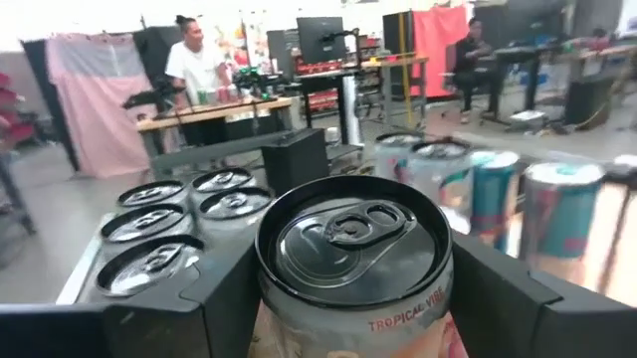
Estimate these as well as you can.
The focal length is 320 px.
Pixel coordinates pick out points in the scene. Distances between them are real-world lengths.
The straight-line distance between pixel (326, 305) and pixel (502, 169) is 1 ft.
By my estimate, pixel (502, 169) is 1 ft from the camera.
Pixel (495, 42) sits 13 ft from the camera.
Pixel (58, 89) is at a depth of 13 ft.
Of pixel (326, 305) and pixel (559, 139), the lower depth value goes to pixel (326, 305).
